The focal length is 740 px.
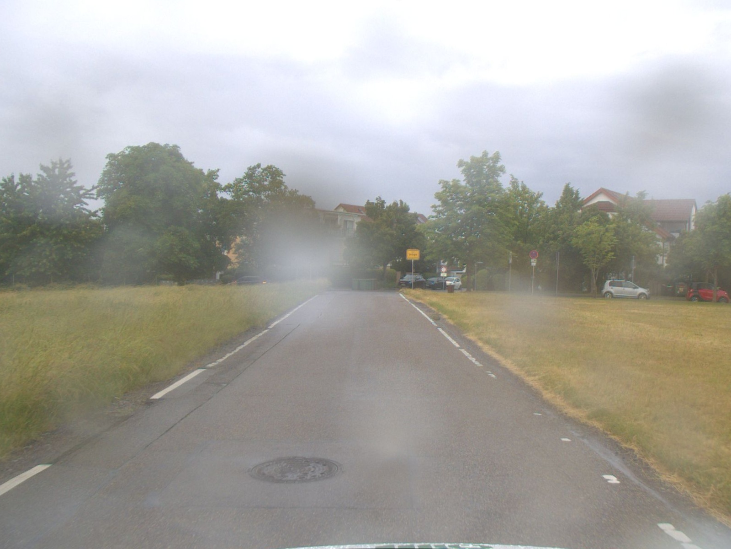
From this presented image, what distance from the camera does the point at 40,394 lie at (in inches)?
289

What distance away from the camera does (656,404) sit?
8313 millimetres

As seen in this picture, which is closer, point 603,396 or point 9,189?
point 603,396

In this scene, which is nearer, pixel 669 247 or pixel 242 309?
pixel 242 309

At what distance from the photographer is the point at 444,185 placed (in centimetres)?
5348

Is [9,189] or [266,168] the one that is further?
[266,168]

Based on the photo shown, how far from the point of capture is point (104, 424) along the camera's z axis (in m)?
7.98

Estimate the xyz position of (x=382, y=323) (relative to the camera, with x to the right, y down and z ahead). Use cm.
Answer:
(49, 131, 2088)

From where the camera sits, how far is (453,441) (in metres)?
6.82

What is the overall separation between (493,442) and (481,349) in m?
8.28

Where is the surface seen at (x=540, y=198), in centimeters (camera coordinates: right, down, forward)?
(1683, -695, 7032)

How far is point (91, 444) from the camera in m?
7.10

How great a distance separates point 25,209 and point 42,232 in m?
2.60

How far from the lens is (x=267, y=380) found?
35.4ft

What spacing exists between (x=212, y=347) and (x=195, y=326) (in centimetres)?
103

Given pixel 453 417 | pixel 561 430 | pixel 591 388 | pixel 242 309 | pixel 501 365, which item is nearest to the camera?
pixel 561 430

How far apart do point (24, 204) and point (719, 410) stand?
5077 centimetres

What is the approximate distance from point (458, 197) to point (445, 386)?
44188mm

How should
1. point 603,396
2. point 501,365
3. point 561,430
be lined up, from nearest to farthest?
point 561,430 → point 603,396 → point 501,365

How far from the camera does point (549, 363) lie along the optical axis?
12.2 metres

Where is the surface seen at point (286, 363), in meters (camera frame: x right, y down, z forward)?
(-1.34, 1.44, 12.54)

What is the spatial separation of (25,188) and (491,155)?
1267 inches

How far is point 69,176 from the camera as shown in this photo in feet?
172
